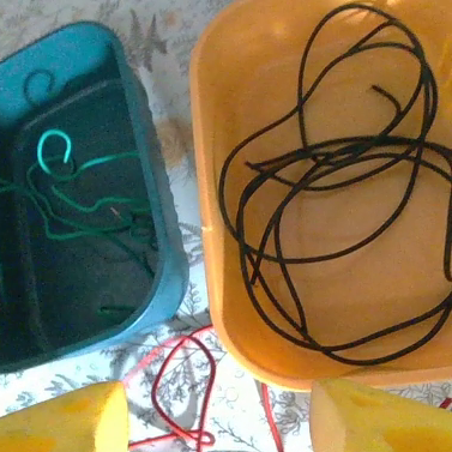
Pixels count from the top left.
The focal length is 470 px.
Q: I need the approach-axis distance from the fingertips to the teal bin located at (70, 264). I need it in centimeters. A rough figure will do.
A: 25 cm
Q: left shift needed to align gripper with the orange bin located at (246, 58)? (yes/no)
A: no
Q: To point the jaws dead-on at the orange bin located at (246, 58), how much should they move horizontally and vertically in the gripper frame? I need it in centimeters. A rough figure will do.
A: 2 cm to the right, then 4 cm up
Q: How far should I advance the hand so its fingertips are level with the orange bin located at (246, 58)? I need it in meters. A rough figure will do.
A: 0.28 m
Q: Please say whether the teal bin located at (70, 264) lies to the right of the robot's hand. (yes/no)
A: no
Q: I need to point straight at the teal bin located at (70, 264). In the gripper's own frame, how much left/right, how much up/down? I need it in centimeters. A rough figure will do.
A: 11 cm to the left, then 11 cm down
